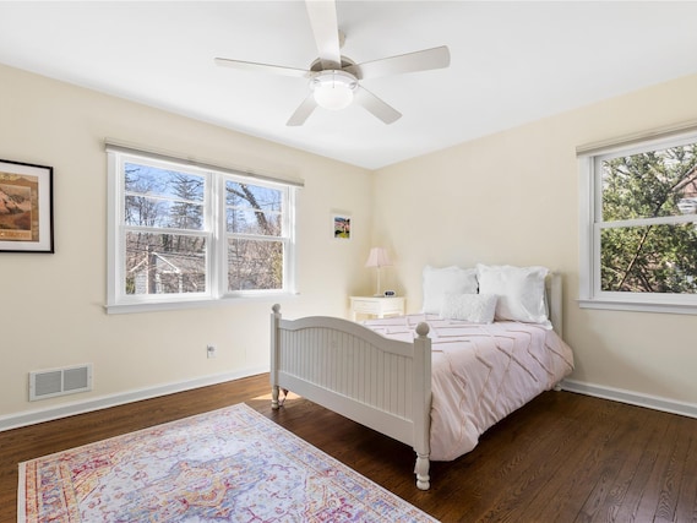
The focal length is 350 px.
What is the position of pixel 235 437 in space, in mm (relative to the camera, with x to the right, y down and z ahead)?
(-713, 1115, 2216)

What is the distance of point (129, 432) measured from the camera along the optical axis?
2263 millimetres

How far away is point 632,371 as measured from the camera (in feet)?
9.15

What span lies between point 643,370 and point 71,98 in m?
4.78

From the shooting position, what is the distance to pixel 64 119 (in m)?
2.55

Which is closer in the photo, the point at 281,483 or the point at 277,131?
the point at 281,483

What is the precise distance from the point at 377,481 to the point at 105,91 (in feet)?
10.8

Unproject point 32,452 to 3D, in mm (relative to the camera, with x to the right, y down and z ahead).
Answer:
(-1840, 1112, 2026)

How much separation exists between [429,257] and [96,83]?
346 centimetres

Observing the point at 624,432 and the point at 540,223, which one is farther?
the point at 540,223

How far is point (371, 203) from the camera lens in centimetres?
481

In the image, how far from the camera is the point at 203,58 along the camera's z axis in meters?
2.27

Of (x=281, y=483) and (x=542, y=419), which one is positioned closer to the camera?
(x=281, y=483)

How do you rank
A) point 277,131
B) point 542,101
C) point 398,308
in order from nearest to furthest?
1. point 542,101
2. point 277,131
3. point 398,308

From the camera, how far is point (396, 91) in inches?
106

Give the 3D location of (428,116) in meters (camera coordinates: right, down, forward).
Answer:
(0.71, -1.30, 3.17)

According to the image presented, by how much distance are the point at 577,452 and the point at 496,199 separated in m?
2.30

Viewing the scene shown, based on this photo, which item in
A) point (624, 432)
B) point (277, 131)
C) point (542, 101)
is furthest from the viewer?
point (277, 131)

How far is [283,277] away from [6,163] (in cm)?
238

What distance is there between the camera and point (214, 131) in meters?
3.32

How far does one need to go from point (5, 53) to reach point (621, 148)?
4427 mm

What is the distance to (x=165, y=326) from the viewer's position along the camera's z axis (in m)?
3.01

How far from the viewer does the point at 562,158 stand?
3.14 m
